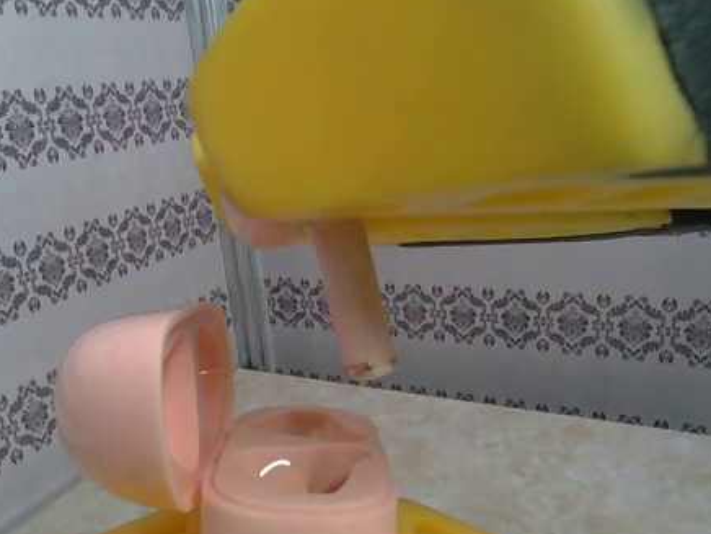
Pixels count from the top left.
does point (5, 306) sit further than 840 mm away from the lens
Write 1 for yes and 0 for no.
0
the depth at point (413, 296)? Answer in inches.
It's roughly 30.7 in from the lens.
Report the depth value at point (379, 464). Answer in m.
Its depth is about 0.069 m.
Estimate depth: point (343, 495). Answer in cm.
About 6.0 cm.
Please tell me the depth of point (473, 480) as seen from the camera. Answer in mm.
Around 564 mm.
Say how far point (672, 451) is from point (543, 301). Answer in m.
Best guess: 0.195 m.
